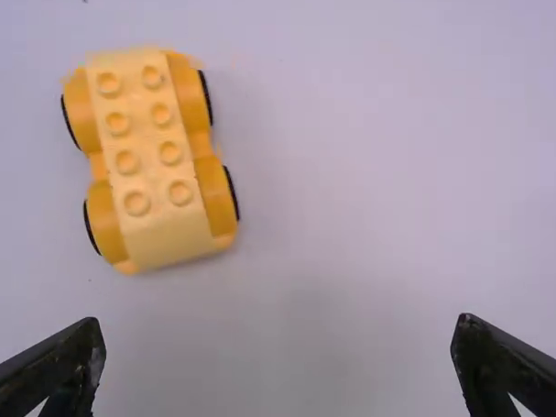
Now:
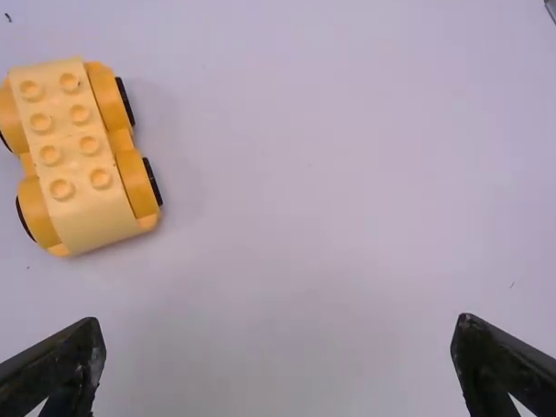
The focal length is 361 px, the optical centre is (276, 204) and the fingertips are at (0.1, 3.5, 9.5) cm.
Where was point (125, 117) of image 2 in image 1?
[206, 118]
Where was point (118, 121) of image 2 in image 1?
[198, 122]
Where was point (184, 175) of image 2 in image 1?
[262, 184]
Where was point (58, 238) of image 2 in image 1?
[126, 254]
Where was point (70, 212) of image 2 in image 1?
[144, 228]
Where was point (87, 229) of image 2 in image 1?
[160, 247]
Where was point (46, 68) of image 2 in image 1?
[126, 58]
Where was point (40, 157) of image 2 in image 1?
[115, 163]
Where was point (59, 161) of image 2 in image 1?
[136, 170]
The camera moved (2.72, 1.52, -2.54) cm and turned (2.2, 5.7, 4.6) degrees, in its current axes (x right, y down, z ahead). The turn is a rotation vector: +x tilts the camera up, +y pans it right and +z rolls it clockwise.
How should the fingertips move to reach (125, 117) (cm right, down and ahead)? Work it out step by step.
Match in image 1: (206, 118)
Lens distortion: small
With the camera's turn undone = (206, 118) rotated by (-2.2, -5.7, -4.6) degrees = (162, 138)
Parallax in x = 162 − 125 = 37 px
Pixels from centre = 162 − 276 = -114 px
Depth = (focal length × move right − pixels from centre × move ahead) ÷ parallax = (361 × 2.72 − (-114) × (-2.54)) ÷ 37 = (981.92 − 289.56) ÷ 37 = 692.36 ÷ 37 = 18.7 cm
Right of the camera = (x − centre x) × depth ÷ focal length = (125 − 276) × 18.7 ÷ 361 = -7.8 cm
Down from the camera = (y − centre y) × depth ÷ focal length = (117 − 204) × 18.7 ÷ 361 = -4.5 cm
Offset = (right, down, depth) − fingertips = (-7.8, -4.5, 18.7) − (0.1, 3.5, 9.5) = (-7.9, -8.0, 9.2) cm
If I closed now, would that point be between the fingertips? no
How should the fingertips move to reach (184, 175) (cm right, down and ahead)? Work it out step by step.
Match in image 1: (262, 184)
Lens distortion: small
With the camera's turn undone = (262, 184) rotated by (-2.2, -5.7, -4.6) degrees = (225, 200)
Parallax in x = 225 − 184 = 41 px
Pixels from centre = 225 − 276 = -51 px
Depth = (focal length × move right − pixels from centre × move ahead) ÷ parallax = (361 × 2.72 − (-51) × (-2.54)) ÷ 41 = (981.92 − 129.54) ÷ 41 = 852.38 ÷ 41 = 20.8 cm
Right of the camera = (x − centre x) × depth ÷ focal length = (184 − 276) × 20.8 ÷ 361 = -5.3 cm
Down from the camera = (y − centre y) × depth ÷ focal length = (175 − 204) × 20.8 ÷ 361 = -1.7 cm
Offset = (right, down, depth) − fingertips = (-5.3, -1.7, 20.8) − (0.1, 3.5, 9.5) = (-5.4, -5.2, 11.3) cm
If I closed now, would that point be between the fingertips? no
